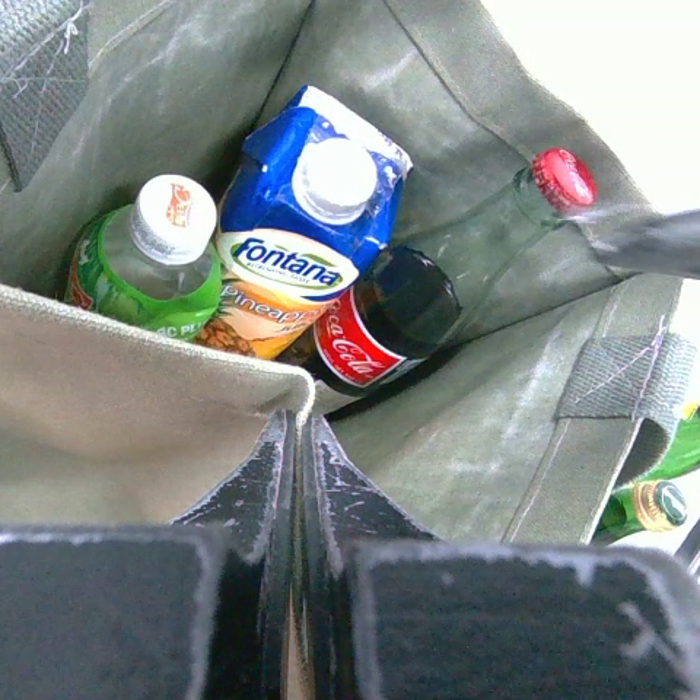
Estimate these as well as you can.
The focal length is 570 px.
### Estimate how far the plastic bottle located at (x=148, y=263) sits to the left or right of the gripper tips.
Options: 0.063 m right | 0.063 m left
0.063 m left

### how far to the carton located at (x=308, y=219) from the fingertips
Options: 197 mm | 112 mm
112 mm

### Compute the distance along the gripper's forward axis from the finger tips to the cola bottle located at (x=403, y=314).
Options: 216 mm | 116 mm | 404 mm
116 mm

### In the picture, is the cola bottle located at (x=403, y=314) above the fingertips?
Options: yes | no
yes

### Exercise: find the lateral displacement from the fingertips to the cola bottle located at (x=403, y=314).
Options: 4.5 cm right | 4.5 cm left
4.5 cm right

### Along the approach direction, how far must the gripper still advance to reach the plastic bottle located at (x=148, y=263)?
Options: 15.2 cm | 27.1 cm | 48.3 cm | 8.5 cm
8.5 cm

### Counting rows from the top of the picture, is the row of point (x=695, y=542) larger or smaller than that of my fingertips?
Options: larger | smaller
larger

